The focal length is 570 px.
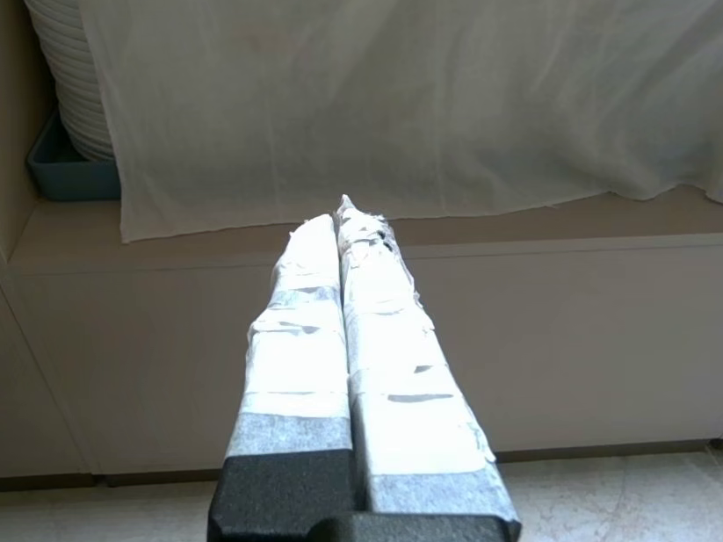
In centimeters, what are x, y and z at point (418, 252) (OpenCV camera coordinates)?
(4.7, -1.6, 50.0)

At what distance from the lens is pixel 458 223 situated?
52.1cm

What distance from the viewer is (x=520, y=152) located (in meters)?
0.527

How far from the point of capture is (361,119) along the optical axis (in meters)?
0.496

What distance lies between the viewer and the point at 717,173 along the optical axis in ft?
1.848

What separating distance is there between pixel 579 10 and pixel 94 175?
17.22 inches

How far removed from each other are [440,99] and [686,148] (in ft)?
0.808

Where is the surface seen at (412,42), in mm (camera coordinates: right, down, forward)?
(39, -186, 464)

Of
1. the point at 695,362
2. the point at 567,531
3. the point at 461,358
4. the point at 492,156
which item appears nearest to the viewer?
the point at 492,156

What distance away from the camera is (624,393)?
0.691m

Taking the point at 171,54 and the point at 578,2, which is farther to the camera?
the point at 578,2

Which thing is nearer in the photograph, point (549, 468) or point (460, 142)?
point (460, 142)

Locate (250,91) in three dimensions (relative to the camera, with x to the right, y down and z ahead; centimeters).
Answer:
(-9.5, -15.1, 46.7)

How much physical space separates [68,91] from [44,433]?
37.9cm

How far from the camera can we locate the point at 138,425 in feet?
1.998

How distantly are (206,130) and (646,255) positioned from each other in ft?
1.342

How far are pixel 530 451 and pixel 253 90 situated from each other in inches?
22.24

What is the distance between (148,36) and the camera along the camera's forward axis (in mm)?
421

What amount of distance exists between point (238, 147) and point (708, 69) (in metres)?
0.414

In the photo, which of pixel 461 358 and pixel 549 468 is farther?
pixel 549 468

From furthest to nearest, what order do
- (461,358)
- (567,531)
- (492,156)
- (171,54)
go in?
(567,531) > (461,358) > (492,156) > (171,54)

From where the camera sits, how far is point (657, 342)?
2.084 ft

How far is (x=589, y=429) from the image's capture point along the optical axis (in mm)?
735
